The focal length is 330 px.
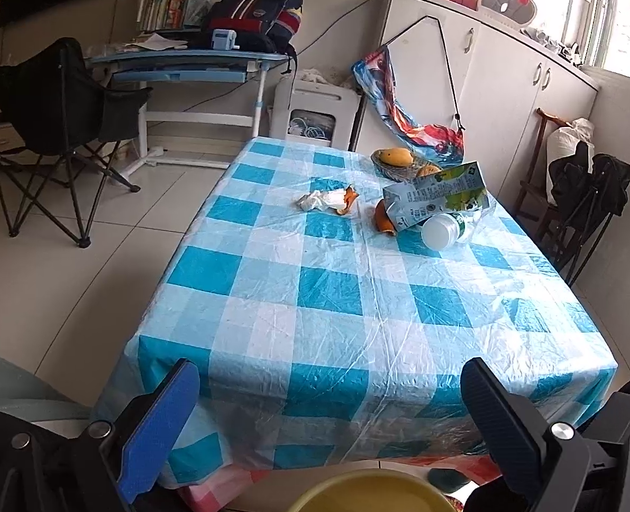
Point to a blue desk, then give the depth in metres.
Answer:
[193,64], 0.982 metres

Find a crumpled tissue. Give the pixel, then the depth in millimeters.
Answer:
[317, 199], 377 millimeters

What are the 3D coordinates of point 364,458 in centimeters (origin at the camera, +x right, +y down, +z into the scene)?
(4.9, 20.7, 28.4)

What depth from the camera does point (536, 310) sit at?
0.298 meters

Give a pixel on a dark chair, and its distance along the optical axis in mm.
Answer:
(590, 202), 890 mm

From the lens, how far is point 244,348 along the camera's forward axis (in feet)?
0.682

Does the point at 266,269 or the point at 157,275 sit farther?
the point at 157,275

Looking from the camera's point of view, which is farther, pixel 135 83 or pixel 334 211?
pixel 135 83

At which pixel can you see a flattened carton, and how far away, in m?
(436, 197), 0.349 m

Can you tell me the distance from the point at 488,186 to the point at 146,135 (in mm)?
1688

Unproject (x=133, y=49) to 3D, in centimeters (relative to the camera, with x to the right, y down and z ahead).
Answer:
(-67.4, -76.2, 88.1)

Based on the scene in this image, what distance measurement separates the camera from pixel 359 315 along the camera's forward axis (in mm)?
256

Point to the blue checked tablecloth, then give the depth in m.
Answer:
(330, 297), 0.268 m

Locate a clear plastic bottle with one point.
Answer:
[444, 231]

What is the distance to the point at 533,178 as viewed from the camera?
4.326ft

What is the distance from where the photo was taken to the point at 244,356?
0.203m

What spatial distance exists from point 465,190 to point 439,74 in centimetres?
110.7

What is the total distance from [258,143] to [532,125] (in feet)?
4.534

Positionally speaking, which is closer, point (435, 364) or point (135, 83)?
point (435, 364)

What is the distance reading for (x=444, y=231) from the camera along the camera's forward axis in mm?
332

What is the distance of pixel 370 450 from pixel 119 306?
0.726 meters

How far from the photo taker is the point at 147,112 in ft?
4.223

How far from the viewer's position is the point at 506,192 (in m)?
1.428
